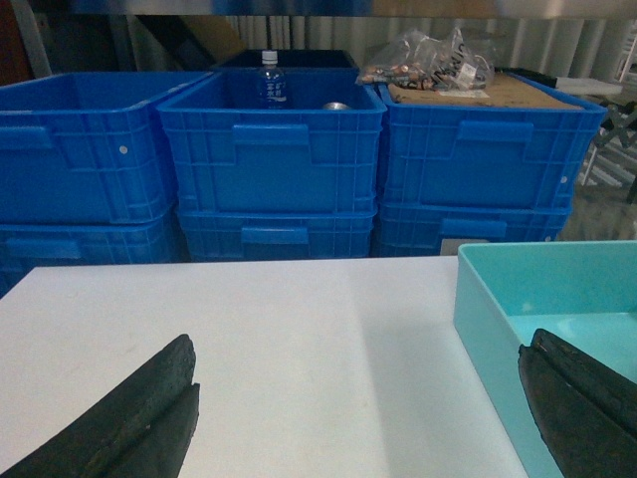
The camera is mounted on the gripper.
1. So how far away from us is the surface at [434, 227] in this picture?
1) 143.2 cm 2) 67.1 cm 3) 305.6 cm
2) 67.1 cm
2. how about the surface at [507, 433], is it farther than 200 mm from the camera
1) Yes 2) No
1) Yes
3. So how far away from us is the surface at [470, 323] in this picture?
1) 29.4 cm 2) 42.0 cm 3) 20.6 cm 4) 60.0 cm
2) 42.0 cm
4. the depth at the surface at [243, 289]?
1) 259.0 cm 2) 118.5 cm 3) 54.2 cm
3) 54.2 cm
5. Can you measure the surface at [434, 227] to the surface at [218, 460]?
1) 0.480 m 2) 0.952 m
1) 0.480 m
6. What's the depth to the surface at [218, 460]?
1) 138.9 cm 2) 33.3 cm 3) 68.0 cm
2) 33.3 cm
